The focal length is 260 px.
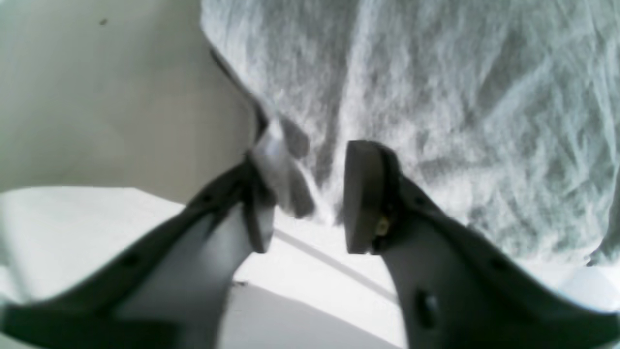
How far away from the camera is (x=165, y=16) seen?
114 mm

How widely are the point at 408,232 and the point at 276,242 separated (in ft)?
0.193

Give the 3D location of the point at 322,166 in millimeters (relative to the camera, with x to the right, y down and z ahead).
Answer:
(4, -5, 122)

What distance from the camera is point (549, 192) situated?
15.3 cm

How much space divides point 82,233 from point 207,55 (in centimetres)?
8.7

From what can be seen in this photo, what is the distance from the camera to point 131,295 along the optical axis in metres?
0.050

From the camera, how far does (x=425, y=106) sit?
139mm

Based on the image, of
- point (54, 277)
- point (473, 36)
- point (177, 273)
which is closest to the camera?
point (177, 273)

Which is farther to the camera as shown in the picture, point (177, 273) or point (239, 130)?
point (239, 130)

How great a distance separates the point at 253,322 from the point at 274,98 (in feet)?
0.320

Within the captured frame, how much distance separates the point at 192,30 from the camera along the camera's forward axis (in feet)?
0.378

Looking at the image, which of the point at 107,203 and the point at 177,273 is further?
the point at 107,203

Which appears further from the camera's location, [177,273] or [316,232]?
[316,232]

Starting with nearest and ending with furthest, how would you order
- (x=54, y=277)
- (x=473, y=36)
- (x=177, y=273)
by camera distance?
1. (x=177, y=273)
2. (x=54, y=277)
3. (x=473, y=36)

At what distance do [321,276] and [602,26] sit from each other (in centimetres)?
25.8

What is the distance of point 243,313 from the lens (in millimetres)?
109

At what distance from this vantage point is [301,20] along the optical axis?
5.01 inches

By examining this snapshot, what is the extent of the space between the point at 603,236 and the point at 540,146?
73 mm

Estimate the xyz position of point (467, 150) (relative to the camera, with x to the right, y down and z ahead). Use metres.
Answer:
(0.082, -0.015, 0.142)

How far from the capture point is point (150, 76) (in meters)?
0.110

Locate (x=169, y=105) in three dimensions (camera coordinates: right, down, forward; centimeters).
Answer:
(-6.1, -3.0, 11.0)

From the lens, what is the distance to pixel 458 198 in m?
0.138

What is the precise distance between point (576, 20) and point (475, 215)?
0.525 ft
